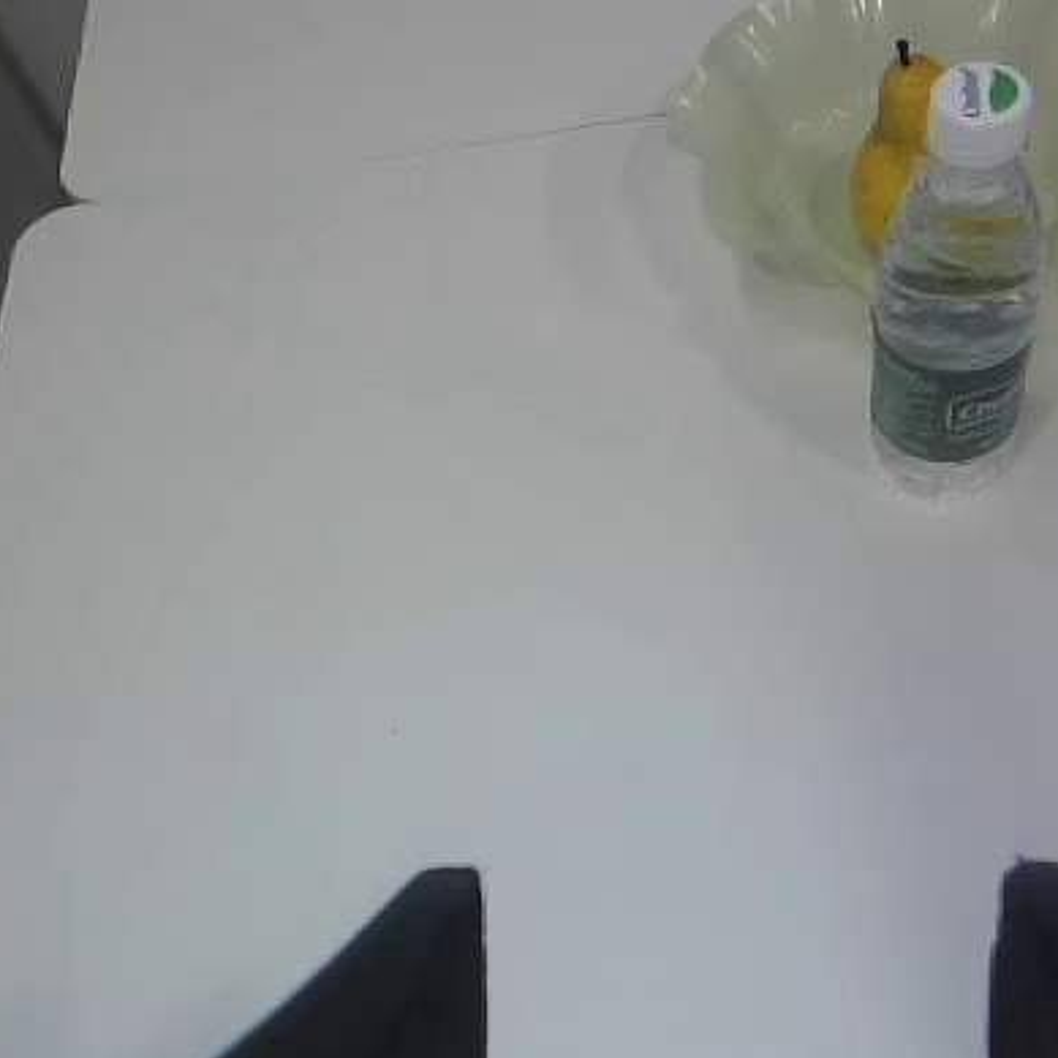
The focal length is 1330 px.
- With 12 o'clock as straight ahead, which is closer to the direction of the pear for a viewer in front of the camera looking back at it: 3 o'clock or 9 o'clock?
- 9 o'clock
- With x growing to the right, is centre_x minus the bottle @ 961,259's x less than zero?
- Yes
